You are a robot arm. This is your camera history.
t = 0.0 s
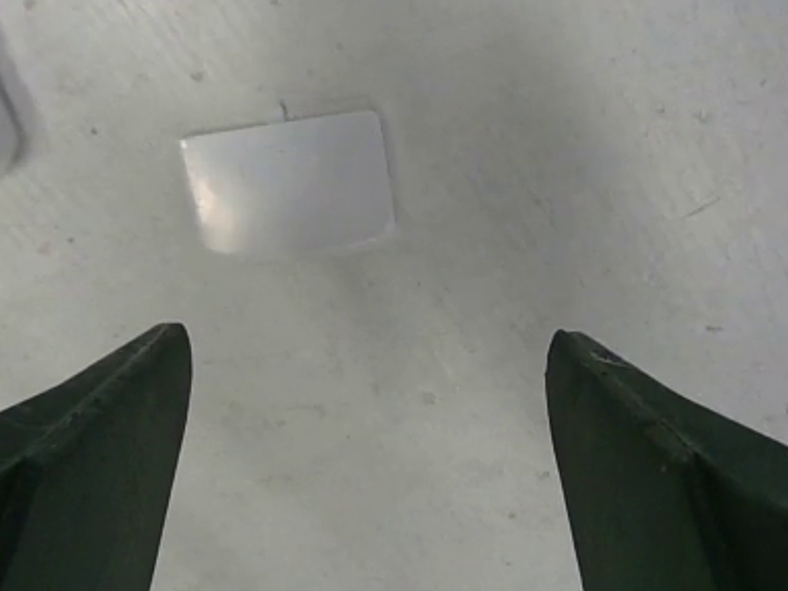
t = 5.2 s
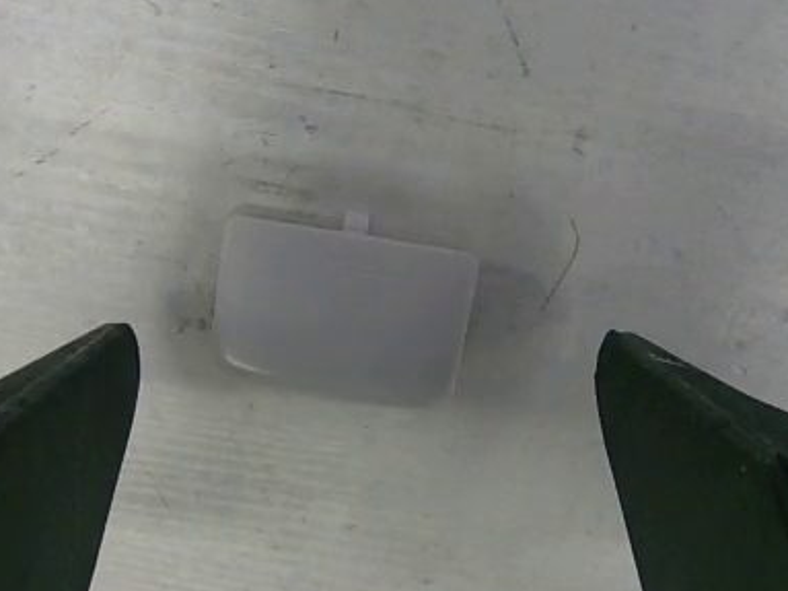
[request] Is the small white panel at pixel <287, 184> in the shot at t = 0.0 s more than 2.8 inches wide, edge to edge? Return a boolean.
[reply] False
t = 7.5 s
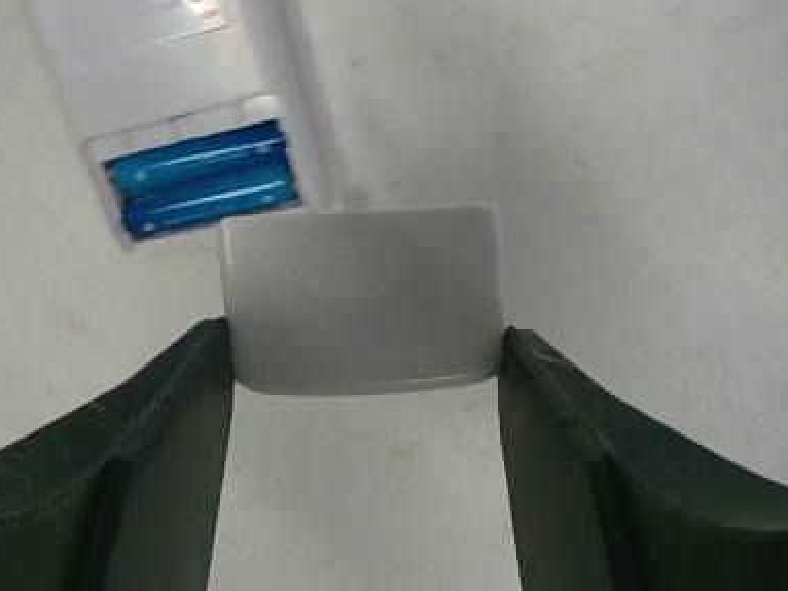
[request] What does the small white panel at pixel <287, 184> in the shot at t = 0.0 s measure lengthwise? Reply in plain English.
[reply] At full length, the small white panel at pixel <287, 184> in the shot at t = 0.0 s measures close to 2 inches.
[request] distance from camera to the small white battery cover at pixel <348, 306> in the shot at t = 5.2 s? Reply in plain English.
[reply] The small white battery cover at pixel <348, 306> in the shot at t = 5.2 s has a depth from the camera of 6 inches.
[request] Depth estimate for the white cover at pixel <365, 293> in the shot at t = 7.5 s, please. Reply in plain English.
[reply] The white cover at pixel <365, 293> in the shot at t = 7.5 s is at a depth of 5 inches.
